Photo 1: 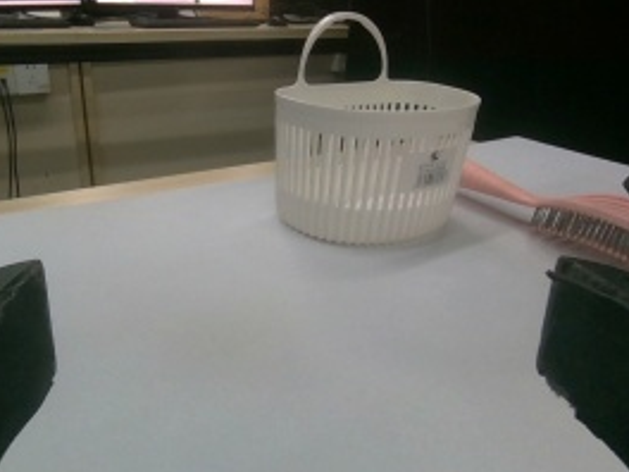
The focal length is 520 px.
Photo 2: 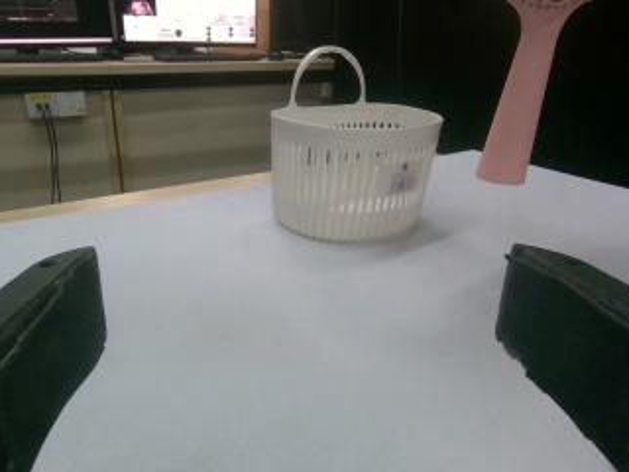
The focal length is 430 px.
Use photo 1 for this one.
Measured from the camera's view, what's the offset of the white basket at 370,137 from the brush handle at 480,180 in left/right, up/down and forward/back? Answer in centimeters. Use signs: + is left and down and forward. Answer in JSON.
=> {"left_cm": 12.2, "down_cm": -1.4, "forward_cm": -11.0}
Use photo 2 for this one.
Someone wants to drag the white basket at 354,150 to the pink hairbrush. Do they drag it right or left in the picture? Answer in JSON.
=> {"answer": "right"}
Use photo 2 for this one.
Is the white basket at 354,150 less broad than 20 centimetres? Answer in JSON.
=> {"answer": true}
